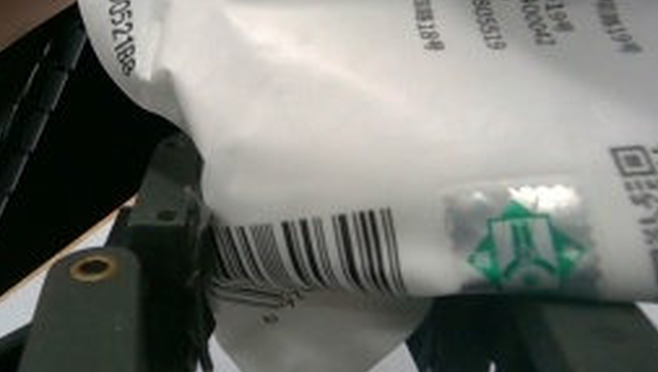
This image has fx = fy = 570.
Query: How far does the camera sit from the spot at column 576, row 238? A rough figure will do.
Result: approximately 7 centimeters
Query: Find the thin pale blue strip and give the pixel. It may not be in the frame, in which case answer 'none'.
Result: none
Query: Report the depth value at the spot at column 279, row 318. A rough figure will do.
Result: approximately 8 centimeters
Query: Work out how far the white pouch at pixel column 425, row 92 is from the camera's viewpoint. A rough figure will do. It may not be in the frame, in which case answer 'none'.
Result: approximately 7 centimeters
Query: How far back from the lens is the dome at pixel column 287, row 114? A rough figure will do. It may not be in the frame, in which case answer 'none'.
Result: none
